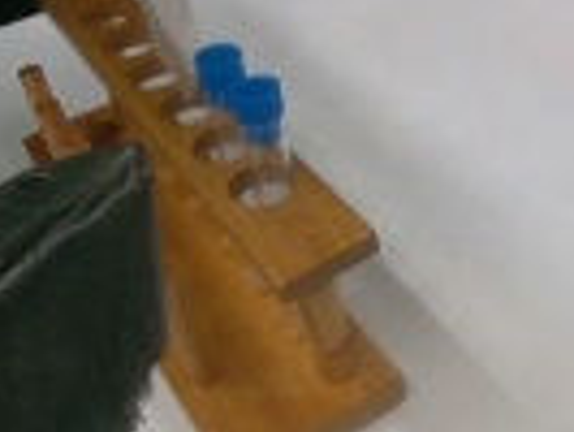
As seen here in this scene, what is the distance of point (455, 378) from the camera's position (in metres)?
0.359

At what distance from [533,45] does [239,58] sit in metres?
0.244

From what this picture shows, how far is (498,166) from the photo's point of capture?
17.46 inches

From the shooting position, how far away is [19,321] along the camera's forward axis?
0.073 metres

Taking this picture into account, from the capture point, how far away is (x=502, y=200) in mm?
424

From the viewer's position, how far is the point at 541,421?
1.103ft

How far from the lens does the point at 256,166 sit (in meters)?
0.332

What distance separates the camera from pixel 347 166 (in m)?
0.466

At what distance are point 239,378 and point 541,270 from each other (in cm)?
12.9

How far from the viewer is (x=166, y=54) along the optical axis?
358 millimetres

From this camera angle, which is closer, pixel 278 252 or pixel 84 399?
pixel 84 399

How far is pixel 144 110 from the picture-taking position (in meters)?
0.377

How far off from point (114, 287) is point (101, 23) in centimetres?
37.3

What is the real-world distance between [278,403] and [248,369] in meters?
0.022

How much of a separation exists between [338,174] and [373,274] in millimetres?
70

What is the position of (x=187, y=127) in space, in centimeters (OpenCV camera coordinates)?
(-3.4, -3.3, 36.1)

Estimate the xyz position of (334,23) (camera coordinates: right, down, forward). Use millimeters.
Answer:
(29, -115, 567)

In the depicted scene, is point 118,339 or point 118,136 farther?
point 118,136

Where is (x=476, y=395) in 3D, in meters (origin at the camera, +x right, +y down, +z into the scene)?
(0.071, 0.067, 0.351)

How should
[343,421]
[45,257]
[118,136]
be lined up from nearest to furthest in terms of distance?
[45,257]
[343,421]
[118,136]

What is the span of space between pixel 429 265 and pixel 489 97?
0.125 meters

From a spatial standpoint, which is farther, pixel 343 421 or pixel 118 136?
pixel 118 136

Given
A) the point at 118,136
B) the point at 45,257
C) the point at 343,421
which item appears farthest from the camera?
the point at 118,136
